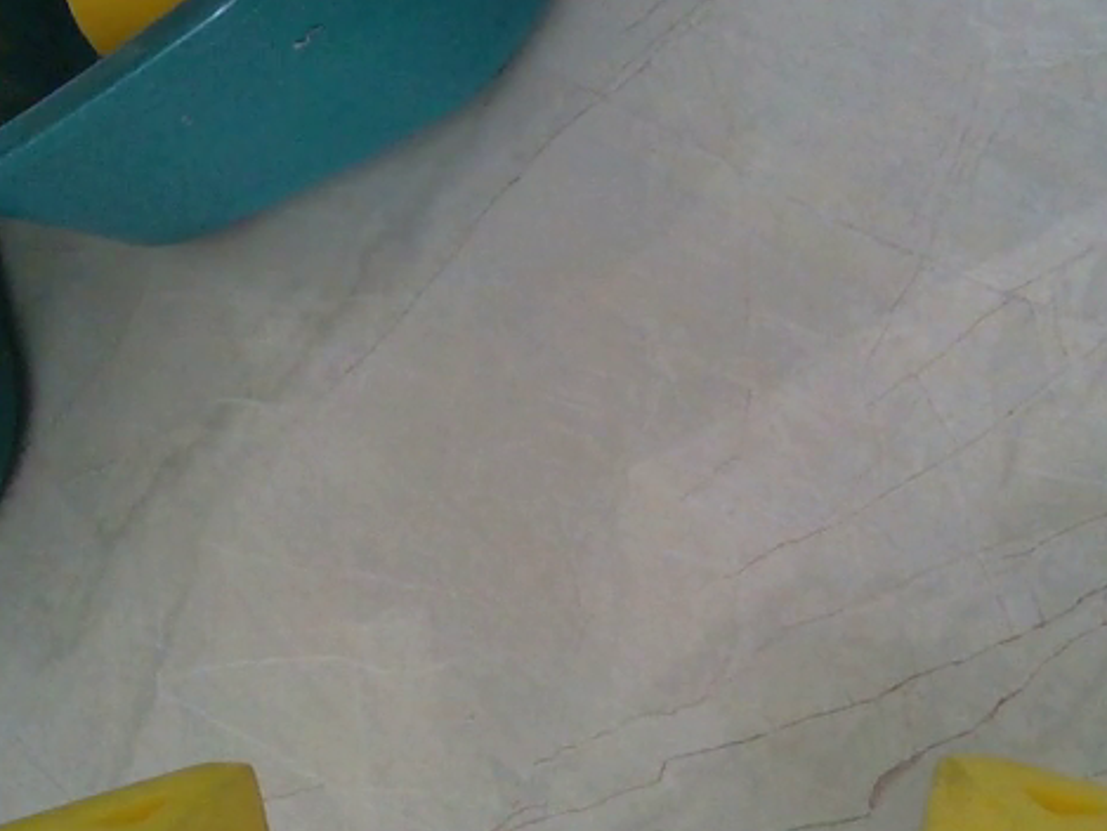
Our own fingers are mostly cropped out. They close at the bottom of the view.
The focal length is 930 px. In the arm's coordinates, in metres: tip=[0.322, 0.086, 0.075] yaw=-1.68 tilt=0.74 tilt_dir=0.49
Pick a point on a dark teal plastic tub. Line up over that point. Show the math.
Dark teal plastic tub: at (369, 8)
Spot straight below the gripper: (775, 721)
Gap right in the picture: about -0.047 m
Gap up in the picture: about 0.113 m
Picture right, in the arm's axes = (cos(yaw), sin(yaw)) = (cos(-1.68), sin(-1.68)) = (-0.109, -0.994)
Picture up, in the arm's axes = (-sin(yaw), cos(yaw)) = (0.994, -0.109)
Move = gap right * picture right + gap up * picture up = -0.047 * (-0.109, -0.994) + 0.113 * (0.994, -0.109) = (0.117, 0.034) m
Goal = tip + move = (0.322, 0.086) + (0.117, 0.034) = (0.439, 0.120) m
Distance to move = sqrt(0.117^2 + 0.034^2) = 0.122 m
Lined up before moving (within 0.02 m)? 0.122 >= 0.02, so no
